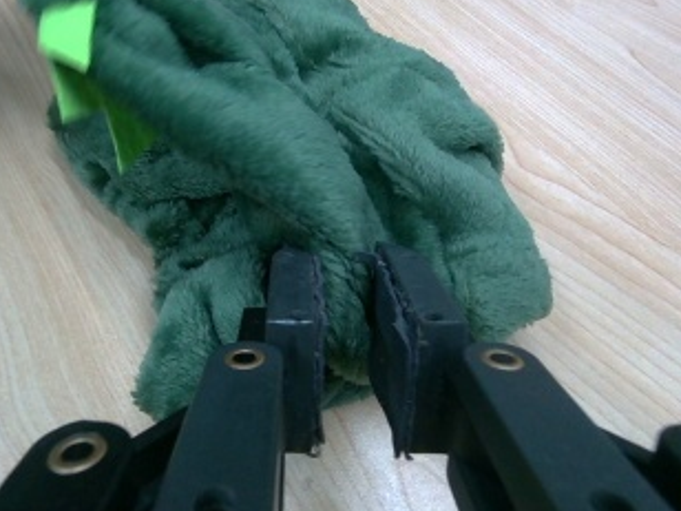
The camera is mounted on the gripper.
### Okay, the spot at pixel column 100, row 191 versus the spot at pixel column 206, row 54: which one's closer to the camera?
The spot at pixel column 206, row 54.

### Okay, the spot at pixel column 3, row 21 versus the spot at pixel column 91, row 401: which one's closer to the camera?
The spot at pixel column 91, row 401.

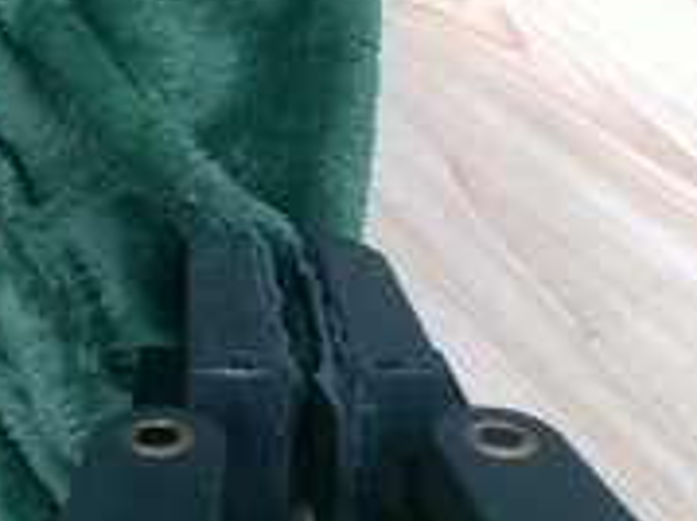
### Okay, the spot at pixel column 336, row 17 versus the spot at pixel column 473, row 176: which one's closer to the camera?
The spot at pixel column 336, row 17.

### Okay, the spot at pixel column 562, row 495 versus the spot at pixel column 29, row 301: which one's closer to the camera?
The spot at pixel column 562, row 495.

